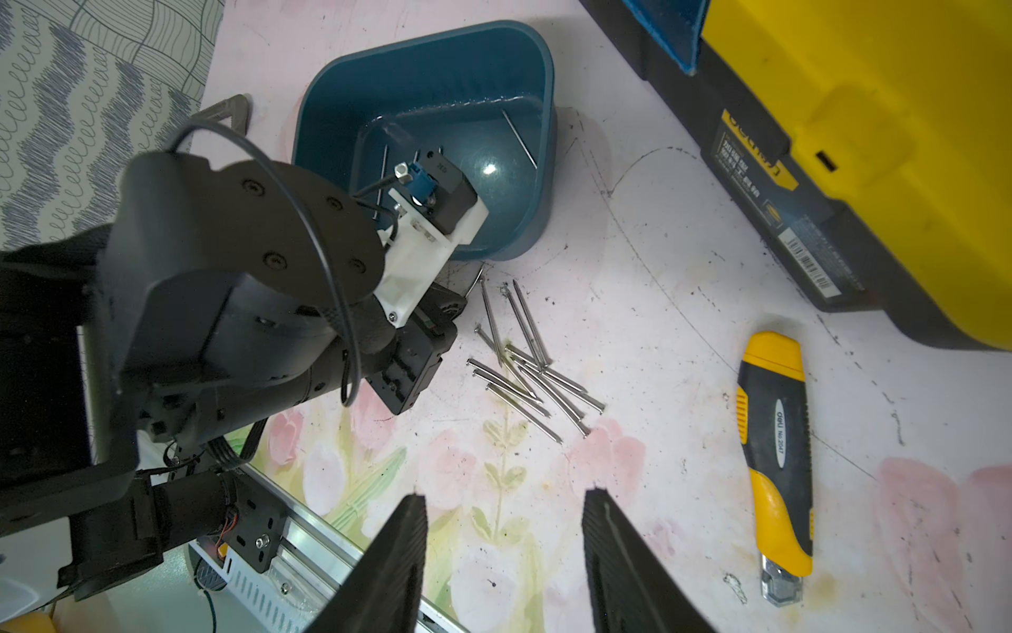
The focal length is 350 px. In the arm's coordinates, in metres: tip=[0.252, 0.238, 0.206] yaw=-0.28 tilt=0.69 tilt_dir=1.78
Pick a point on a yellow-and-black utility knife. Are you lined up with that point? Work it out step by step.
Yellow-and-black utility knife: pixel (771, 374)
Where the gripper would land, going straight down: (593, 415)
Error right in the picture ≈ 0.110 m
Error up in the picture ≈ 0.032 m
Picture right, in the arm's axes = (cos(yaw), sin(yaw)) = (cos(-0.28), sin(-0.28)) = (0.961, -0.276)
Picture up, in the arm's axes = (-sin(yaw), cos(yaw)) = (0.276, 0.961)
Move = error right × picture right + error up × picture up = 0.110 × (0.961, -0.276) + 0.032 × (0.276, 0.961) = (0.115, 0.000) m
Goal = tip + move = (0.252, 0.238) + (0.115, 0.000) = (0.367, 0.238) m
Length of the move = √(0.115² + 0.000²) = 0.115 m
Lined up (within 0.02 m)? 0.115 ≥ 0.02, so no
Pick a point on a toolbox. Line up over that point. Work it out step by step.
Toolbox: pixel (841, 106)
Where the gripper would land, going straight down: (593, 415)
Error right in the picture ≈ 0.097 m
Error up in the picture ≈ 0.111 m
Picture right, in the arm's axes = (cos(yaw), sin(yaw)) = (cos(-0.28), sin(-0.28)) = (0.961, -0.276)
Picture up, in the arm's axes = (-sin(yaw), cos(yaw)) = (0.276, 0.961)
Move = error right × picture right + error up × picture up = 0.097 × (0.961, -0.276) + 0.111 × (0.276, 0.961) = (0.124, 0.080) m
Goal = tip + move = (0.252, 0.238) + (0.124, 0.080) = (0.376, 0.318) m
Length of the move = √(0.124² + 0.080²) = 0.148 m
Lined up to begin with (within 0.02 m)? 0.148 ≥ 0.02, so no
